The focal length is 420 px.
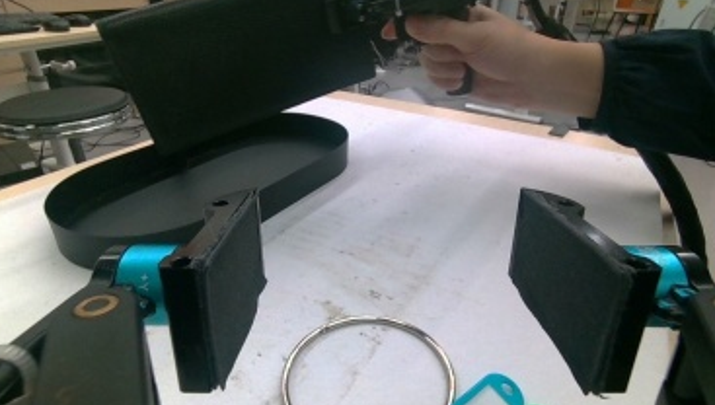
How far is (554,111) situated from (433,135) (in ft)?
0.575

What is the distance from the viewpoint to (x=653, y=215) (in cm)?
37.3

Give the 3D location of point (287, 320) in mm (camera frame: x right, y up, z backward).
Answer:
(-42, -71, -251)

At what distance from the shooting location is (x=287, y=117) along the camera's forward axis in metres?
0.511

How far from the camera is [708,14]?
2410mm

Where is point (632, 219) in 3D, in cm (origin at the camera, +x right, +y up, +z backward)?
(23.7, -1.4, -36.5)

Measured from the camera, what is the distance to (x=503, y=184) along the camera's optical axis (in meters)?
0.421

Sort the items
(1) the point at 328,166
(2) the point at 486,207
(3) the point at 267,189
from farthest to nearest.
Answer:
(1) the point at 328,166, (2) the point at 486,207, (3) the point at 267,189

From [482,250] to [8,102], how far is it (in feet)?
4.140

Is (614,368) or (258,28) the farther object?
(258,28)

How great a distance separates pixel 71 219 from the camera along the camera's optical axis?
0.339 meters

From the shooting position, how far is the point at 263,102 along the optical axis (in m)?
0.340

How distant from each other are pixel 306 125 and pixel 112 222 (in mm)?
242

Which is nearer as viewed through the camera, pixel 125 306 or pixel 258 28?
pixel 125 306

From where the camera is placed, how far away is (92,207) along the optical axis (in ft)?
1.184

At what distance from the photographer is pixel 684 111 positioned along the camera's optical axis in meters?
0.351

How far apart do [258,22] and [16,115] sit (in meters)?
0.980

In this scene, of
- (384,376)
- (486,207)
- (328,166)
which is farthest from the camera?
(328,166)

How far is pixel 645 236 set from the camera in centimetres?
34.1

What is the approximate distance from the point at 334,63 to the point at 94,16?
254.2 centimetres

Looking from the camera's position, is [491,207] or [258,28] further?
[491,207]

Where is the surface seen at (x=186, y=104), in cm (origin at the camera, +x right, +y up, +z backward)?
(-12.9, 7.4, -31.7)

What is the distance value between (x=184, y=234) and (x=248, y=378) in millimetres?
118
